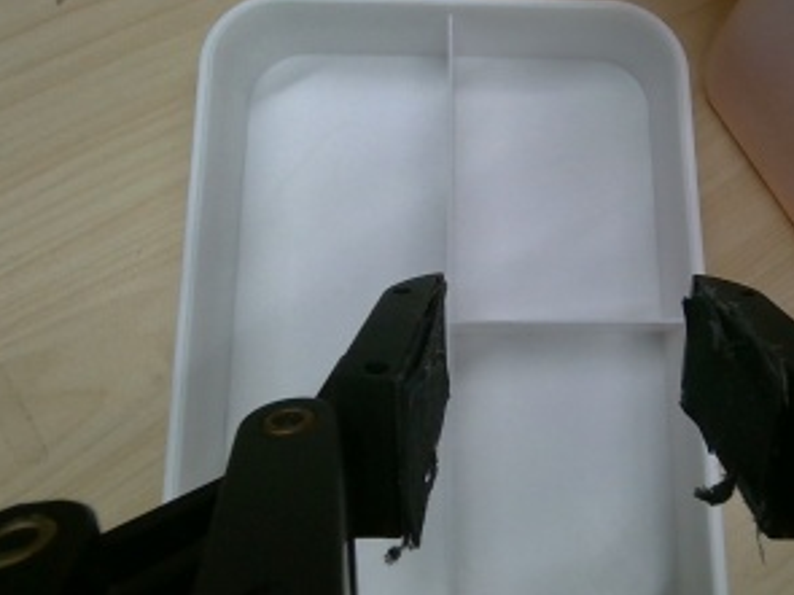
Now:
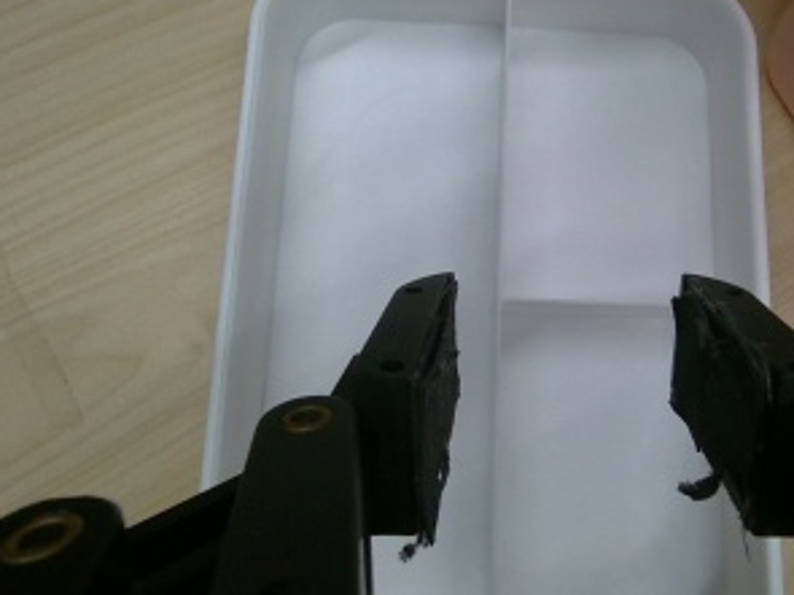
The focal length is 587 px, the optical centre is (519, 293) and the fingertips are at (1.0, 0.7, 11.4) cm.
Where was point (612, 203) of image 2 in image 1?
[560, 224]
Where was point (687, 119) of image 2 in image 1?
[629, 139]
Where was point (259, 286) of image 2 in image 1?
[216, 318]
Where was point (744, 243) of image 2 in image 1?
[684, 258]
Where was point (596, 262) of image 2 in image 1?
[547, 282]
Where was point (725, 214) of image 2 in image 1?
[667, 230]
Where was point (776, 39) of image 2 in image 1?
[711, 59]
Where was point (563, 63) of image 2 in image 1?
[509, 90]
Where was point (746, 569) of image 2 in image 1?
[695, 575]
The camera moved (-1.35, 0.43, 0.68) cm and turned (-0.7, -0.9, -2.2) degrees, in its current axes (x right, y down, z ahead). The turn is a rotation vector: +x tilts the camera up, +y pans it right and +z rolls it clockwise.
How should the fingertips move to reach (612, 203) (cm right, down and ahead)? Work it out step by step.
Match in image 1: (560, 224)
Lens distortion: small
Corrected for the turn = (560, 224) rotated by (0.7, 0.9, 2.2) degrees = (572, 218)
Disparity in x = 572 − 612 = -40 px
Pixels from centre = 572 − 519 = 53 px
Depth = (focal length × move right − pixels from centre × move ahead) ÷ disparity = (587 × (-1.35) − 53 × 0.68) ÷ (-40) = (-792.45 − 36.04) ÷ (-40) = -828.49 ÷ (-40) = 20.7 cm
Right of the camera = (x − centre x) × depth ÷ focal length = (612 − 519) × 20.7 ÷ 587 = 3.3 cm
Down from the camera = (y − centre y) × depth ÷ focal length = (203 − 293) × 20.7 ÷ 587 = -3.2 cm
From the fingertips = (right, down, depth) − fingertips = (3.3, -3.2, 20.7) − (1.0, 0.7, 11.4) = (2.3, -3.9, 9.3) cm
Would closing now pinch that exact spot? no
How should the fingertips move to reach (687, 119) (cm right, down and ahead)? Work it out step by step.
Match in image 1: (629, 139)
Lens distortion: small
Corrected for the turn = (629, 139) rotated by (0.7, 0.9, 2.2) degrees = (645, 135)
Disparity in x = 645 − 687 = -42 px
Pixels from centre = 645 − 519 = 126 px
Depth = (focal length × move right − pixels from centre × move ahead) ÷ disparity = (587 × (-1.35) − 126 × 0.68) ÷ (-42) = (-792.45 − 85.68) ÷ (-42) = -878.13 ÷ (-42) = 20.9 cm
Right of the camera = (x − centre x) × depth ÷ focal length = (687 − 519) × 20.9 ÷ 587 = 6.0 cm
Down from the camera = (y − centre y) × depth ÷ focal length = (119 − 293) × 20.9 ÷ 587 = -6.2 cm
From the fingertips = (right, down, depth) − fingertips = (6.0, -6.2, 20.9) − (1.0, 0.7, 11.4) = (5.0, -6.9, 9.5) cm
Would closing now pinch that exact spot? no
